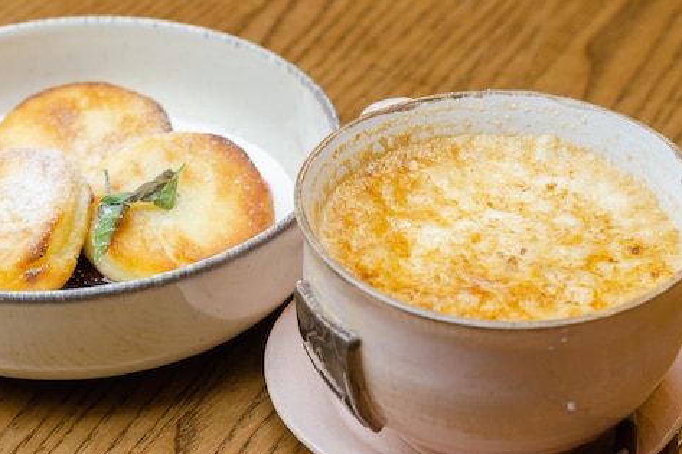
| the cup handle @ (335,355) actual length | 50 mm |
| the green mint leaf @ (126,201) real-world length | 41 mm |
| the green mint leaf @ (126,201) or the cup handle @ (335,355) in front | the cup handle |
